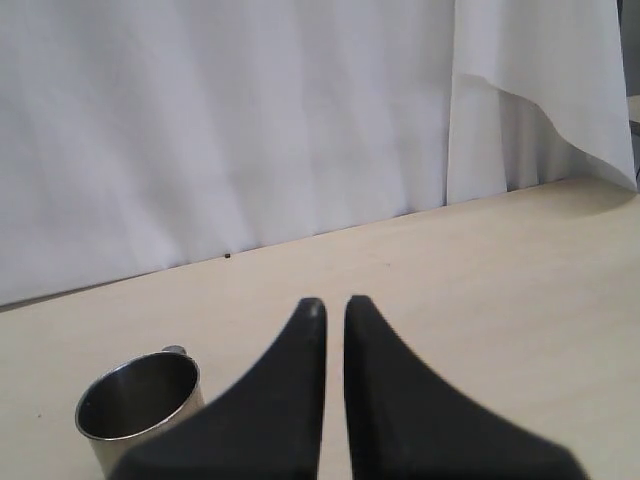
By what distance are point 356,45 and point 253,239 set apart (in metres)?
0.307

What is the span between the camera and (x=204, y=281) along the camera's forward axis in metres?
0.659

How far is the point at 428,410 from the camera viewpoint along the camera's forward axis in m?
0.068

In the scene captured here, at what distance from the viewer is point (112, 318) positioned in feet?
1.981

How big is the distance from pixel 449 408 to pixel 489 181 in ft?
2.515

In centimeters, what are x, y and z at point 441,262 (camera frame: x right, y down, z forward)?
(15.4, 5.5, 62.2)

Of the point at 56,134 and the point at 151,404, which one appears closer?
the point at 151,404

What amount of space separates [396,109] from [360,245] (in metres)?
0.198

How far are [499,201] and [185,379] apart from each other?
567mm

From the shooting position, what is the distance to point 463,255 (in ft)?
2.066

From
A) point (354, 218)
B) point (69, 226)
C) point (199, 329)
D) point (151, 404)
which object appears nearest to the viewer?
point (151, 404)

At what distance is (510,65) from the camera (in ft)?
2.289

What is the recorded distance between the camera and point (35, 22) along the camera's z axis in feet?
1.790

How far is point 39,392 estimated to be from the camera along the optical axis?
1.615ft

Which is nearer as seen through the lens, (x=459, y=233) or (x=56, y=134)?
(x=56, y=134)

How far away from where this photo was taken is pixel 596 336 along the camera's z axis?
1.506 ft

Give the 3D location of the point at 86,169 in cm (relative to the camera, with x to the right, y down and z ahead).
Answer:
(-29.3, -6.2, 62.7)

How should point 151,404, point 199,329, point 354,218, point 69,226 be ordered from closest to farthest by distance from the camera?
1. point 151,404
2. point 199,329
3. point 69,226
4. point 354,218

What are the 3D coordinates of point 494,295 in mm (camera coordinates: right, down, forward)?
(191, 83, 540)

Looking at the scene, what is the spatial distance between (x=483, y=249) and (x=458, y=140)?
0.186 m

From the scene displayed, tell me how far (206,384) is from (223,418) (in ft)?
1.422

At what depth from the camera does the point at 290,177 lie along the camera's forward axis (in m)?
0.699
